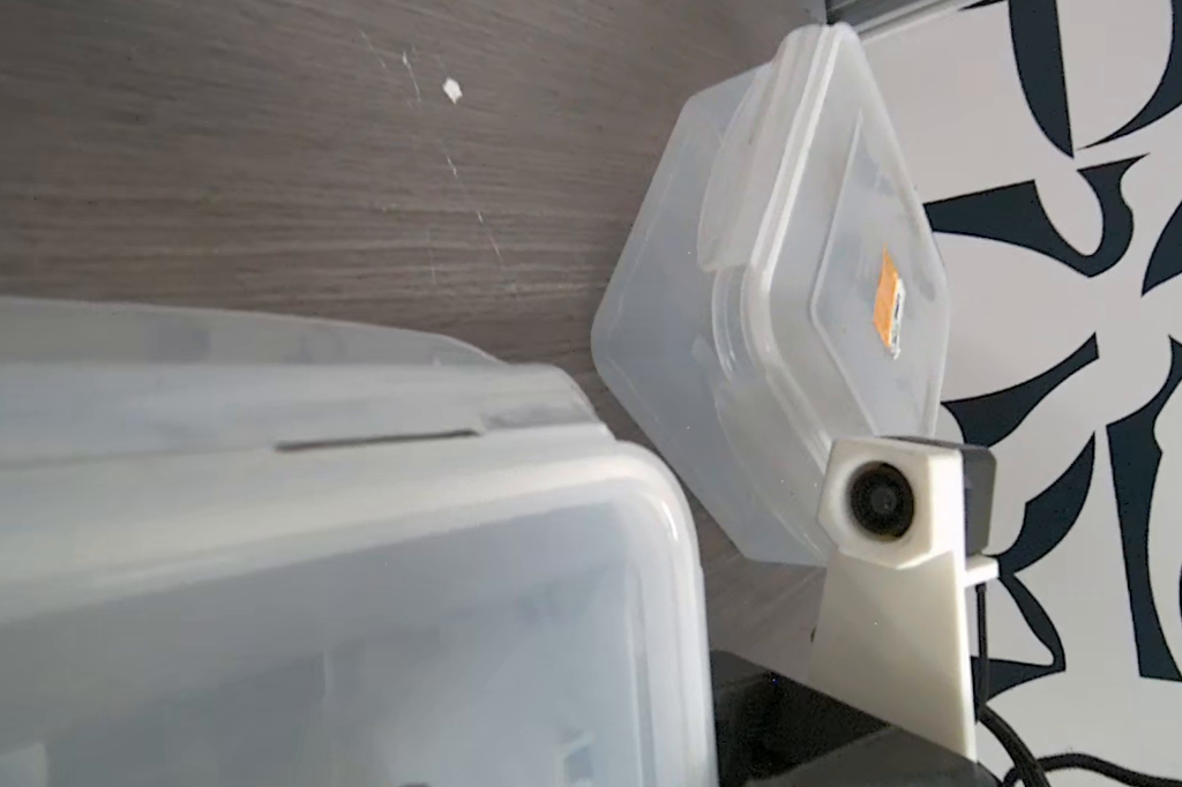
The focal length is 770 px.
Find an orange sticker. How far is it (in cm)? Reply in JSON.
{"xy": [892, 279], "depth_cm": 33.1}
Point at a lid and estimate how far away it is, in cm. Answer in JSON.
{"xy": [816, 245], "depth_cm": 27.7}
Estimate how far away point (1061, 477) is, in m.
0.54
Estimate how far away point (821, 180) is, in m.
0.28
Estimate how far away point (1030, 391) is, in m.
0.55
